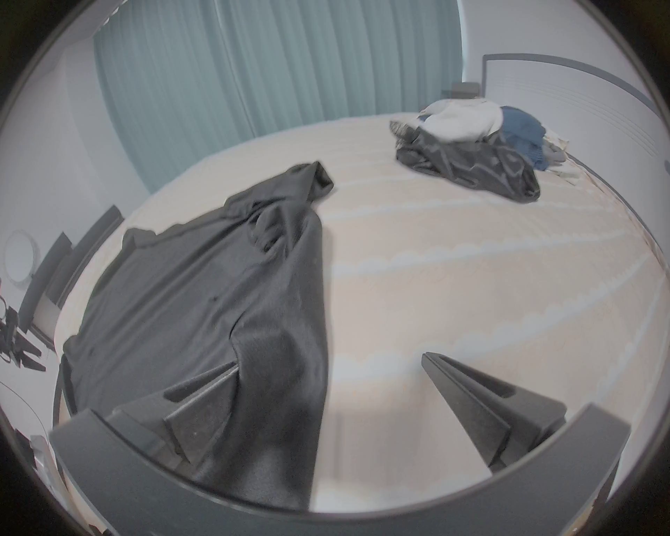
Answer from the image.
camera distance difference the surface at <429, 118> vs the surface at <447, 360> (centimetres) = 16.9
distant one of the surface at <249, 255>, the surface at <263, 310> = surface at <249, 255>
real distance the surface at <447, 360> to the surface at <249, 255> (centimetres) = 17.8
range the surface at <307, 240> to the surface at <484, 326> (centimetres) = 14.5
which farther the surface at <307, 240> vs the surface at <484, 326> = surface at <307, 240>
